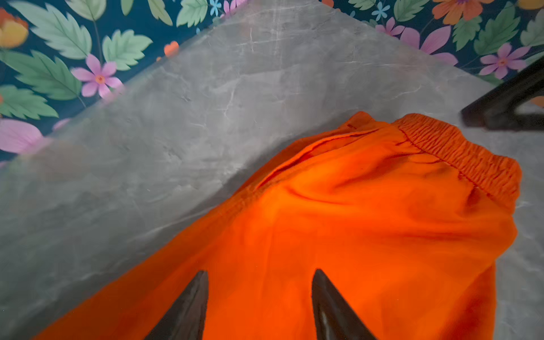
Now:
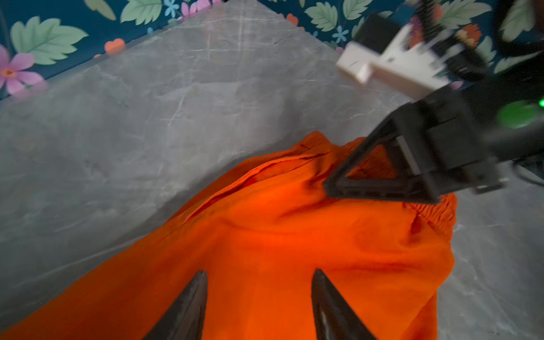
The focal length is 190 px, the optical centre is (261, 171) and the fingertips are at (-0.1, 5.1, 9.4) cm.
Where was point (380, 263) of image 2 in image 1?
[435, 232]
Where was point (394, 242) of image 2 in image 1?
[450, 212]
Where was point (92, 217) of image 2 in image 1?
[175, 191]
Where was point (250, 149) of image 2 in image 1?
[298, 131]
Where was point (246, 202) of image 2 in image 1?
[302, 176]
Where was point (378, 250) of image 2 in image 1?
[433, 220]
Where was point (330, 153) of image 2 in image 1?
[379, 130]
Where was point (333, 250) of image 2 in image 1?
[385, 219]
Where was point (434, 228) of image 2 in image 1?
[494, 200]
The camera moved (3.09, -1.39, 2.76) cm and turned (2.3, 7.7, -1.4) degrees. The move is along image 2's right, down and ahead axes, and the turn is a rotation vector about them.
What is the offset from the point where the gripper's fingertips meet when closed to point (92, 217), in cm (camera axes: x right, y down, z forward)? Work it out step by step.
In image 1: (175, 191)
Lens distortion: small
Corrected for the turn = (175, 191) rotated by (-2.3, -7.7, 1.4) degrees = (141, 198)
Disparity in x = 141 − 92 = 49 px
Pixels from centre = 141 − 261 = -120 px
Depth = (focal length × move right − pixels from centre × move ahead) / disparity = (190 × 3.09 − (-120) × 2.76) / 49 = (587.1 − (-331.2)) / 49 = 918.3 / 49 = 18.7 cm
Right of the camera ≈ -16.6 cm
Down from the camera ≈ 4.2 cm
Offset = (right, down, depth) − fingertips = (-16.6, 4.2, 18.7) − (-0.1, 5.1, 9.4) = (-16.5, -0.9, 9.3) cm
Between the fingers? no
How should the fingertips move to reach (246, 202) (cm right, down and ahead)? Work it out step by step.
In image 1: (302, 176)
Lens distortion: small
Corrected for the turn = (302, 176) rotated by (-2.3, -7.7, 1.4) degrees = (276, 184)
Disparity in x = 276 − 246 = 30 px
Pixels from centre = 276 − 261 = 15 px
Depth = (focal length × move right − pixels from centre × move ahead) / disparity = (190 × 3.09 − 15 × 2.76) / 30 = (587.1 − 41.4) / 30 = 545.7 / 30 = 18.2 cm
Right of the camera ≈ -1.5 cm
Down from the camera ≈ 2.8 cm
Offset = (right, down, depth) − fingertips = (-1.5, 2.8, 18.2) − (-0.1, 5.1, 9.4) = (-1.4, -2.3, 8.8) cm
Between the fingers? no
